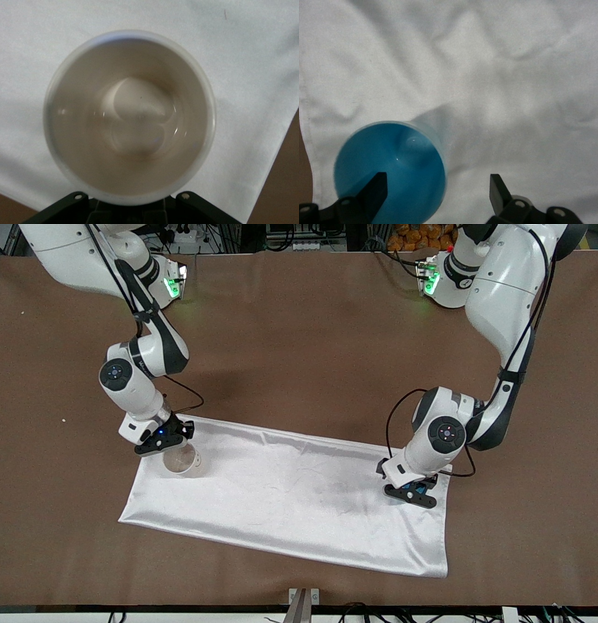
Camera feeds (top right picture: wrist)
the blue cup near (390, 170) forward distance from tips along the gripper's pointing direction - 18 millimeters
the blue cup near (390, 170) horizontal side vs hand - left
